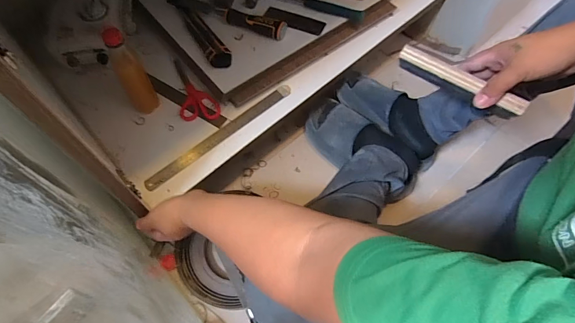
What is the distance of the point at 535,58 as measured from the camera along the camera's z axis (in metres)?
0.432

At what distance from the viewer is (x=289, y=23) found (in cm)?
74.3

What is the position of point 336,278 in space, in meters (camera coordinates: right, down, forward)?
(0.033, 0.082, 0.234)

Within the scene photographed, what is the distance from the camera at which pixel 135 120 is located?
25.94 inches

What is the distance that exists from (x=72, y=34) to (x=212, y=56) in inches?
11.91

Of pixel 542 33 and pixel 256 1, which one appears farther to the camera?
pixel 256 1

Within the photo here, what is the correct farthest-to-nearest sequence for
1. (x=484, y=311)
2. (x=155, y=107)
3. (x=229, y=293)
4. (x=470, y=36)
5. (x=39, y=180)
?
(x=470, y=36), (x=155, y=107), (x=229, y=293), (x=39, y=180), (x=484, y=311)

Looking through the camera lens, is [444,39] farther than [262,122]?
Yes

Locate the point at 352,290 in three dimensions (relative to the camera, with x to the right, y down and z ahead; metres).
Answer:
(0.042, 0.085, 0.219)

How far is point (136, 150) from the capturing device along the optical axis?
629 mm

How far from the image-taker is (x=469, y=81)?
0.484 metres

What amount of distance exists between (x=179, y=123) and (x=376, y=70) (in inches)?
22.59

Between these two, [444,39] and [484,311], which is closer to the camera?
[484,311]

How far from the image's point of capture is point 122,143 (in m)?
0.628

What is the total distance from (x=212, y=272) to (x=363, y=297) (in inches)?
18.81

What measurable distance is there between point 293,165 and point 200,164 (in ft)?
0.800

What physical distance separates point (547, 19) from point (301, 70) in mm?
420

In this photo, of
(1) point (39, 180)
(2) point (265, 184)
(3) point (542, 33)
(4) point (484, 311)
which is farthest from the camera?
(2) point (265, 184)

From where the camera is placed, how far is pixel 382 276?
0.210 meters

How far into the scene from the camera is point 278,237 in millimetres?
313

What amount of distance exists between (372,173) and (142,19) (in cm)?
63.0

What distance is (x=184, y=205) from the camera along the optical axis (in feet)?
1.527

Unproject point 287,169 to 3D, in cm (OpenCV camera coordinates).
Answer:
(-0.3, 1.9, 77.2)
